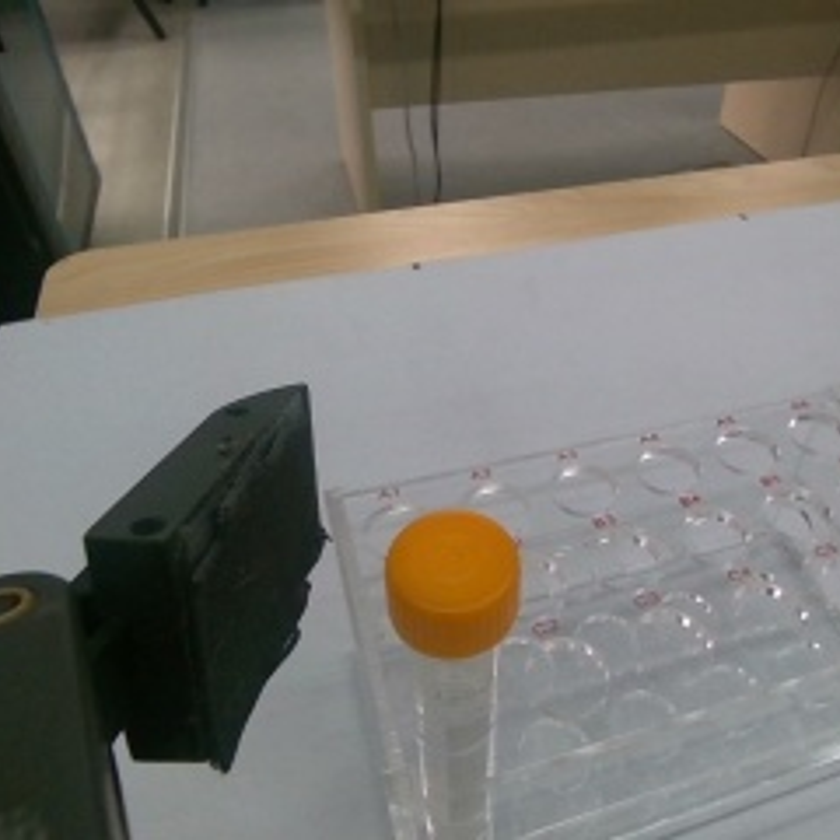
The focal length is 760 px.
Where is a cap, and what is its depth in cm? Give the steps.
Pixel: (453, 554)
Edge pixels: (453, 512), (453, 656)
Apparent span = 656 - 512 = 144 px
Actual span ~ 2.2 cm
Depth = focal length * actual span / apparent span = 760 * 2.2 / 144 = 11.6 cm
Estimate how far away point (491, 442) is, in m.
0.307
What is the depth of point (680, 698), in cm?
15.7
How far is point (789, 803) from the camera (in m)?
0.207
